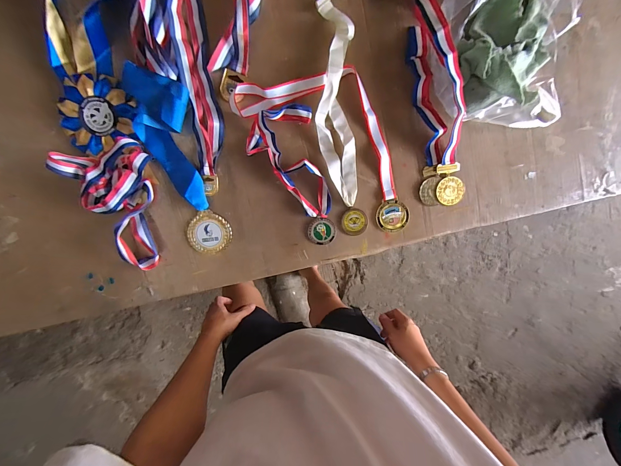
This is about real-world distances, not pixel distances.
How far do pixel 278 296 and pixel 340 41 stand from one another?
1.048 m

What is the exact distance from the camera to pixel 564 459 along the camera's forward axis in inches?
60.89

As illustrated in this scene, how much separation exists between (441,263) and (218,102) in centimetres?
120.5

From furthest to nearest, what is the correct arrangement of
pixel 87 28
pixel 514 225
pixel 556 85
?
pixel 514 225 → pixel 556 85 → pixel 87 28

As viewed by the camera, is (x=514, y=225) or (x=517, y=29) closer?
(x=517, y=29)

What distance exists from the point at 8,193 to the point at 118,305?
26.2cm

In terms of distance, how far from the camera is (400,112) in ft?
1.572

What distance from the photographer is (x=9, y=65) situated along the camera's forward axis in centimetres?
44.4

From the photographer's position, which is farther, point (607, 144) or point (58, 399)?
point (58, 399)

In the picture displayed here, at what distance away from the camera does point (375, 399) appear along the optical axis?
0.319 m

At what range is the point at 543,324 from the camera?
54.68 inches

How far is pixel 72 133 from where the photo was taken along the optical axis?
46.2 centimetres

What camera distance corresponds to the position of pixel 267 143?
0.471 meters

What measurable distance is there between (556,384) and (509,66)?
1.721m

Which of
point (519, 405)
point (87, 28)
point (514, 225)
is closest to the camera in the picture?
point (87, 28)

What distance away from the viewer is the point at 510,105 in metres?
0.473

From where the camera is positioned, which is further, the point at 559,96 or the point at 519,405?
the point at 519,405

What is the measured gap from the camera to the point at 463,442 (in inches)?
10.32

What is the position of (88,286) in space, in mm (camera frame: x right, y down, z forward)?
(-398, 96, 507)

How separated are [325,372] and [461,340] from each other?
128.5 centimetres

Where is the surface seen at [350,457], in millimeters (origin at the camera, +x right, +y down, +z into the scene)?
(37, 204, 257)

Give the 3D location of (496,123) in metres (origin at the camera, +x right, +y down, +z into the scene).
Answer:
(0.312, -0.185, 0.477)

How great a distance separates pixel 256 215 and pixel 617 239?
5.766 feet
